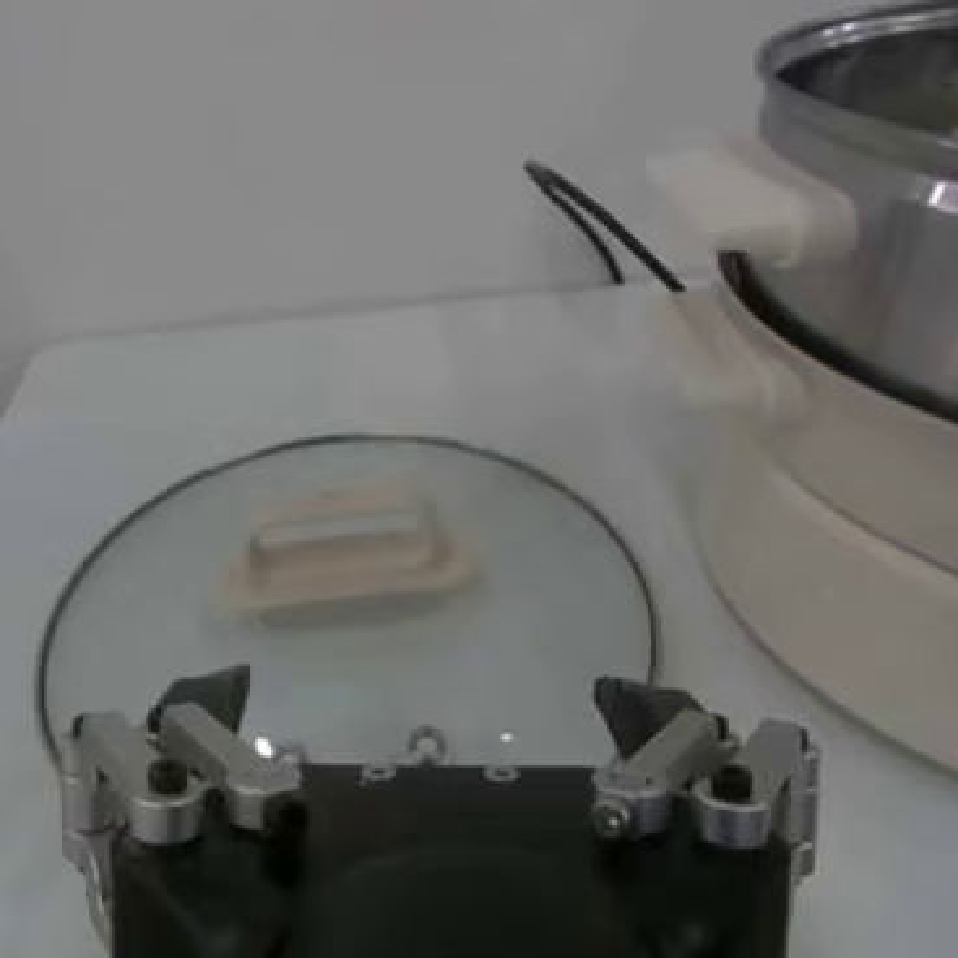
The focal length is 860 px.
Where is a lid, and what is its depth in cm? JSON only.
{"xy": [383, 566], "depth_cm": 36.7}
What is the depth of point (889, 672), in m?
0.302
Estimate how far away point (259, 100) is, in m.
0.549
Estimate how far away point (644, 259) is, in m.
0.496
